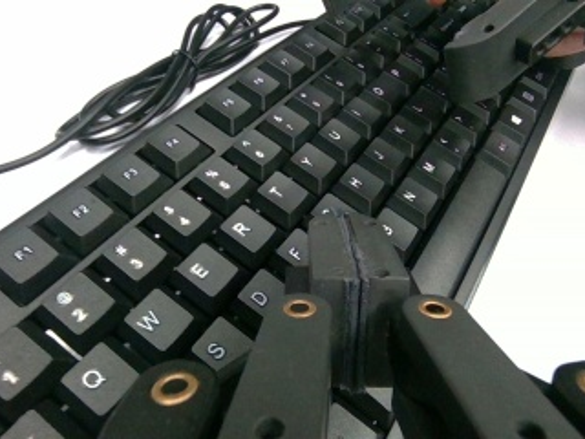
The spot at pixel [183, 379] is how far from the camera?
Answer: 56 mm
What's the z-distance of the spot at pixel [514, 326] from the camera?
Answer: 142 mm
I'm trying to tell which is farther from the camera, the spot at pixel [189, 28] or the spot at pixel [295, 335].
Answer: the spot at pixel [189, 28]
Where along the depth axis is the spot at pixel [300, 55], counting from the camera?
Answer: 180 mm
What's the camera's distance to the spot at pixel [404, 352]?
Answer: 66 mm
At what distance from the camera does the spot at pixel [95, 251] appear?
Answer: 117 mm
